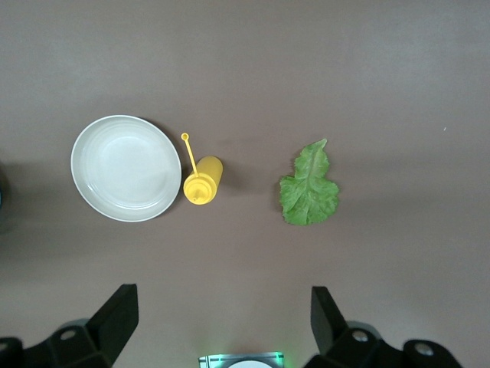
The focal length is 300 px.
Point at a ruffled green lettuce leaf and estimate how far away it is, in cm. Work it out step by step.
Location: (308, 186)
Opposite edges: (298, 155), (316, 222)
Apparent span = √((316 - 298)² + (222 - 155)²) = 69 px
True span ≈ 13.9 cm
Distance = focal length × true span / apparent span = 300 × 13.9 / 69 = 60.4 cm
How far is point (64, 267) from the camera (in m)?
0.615
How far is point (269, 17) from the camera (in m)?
0.489
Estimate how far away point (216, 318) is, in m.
0.655
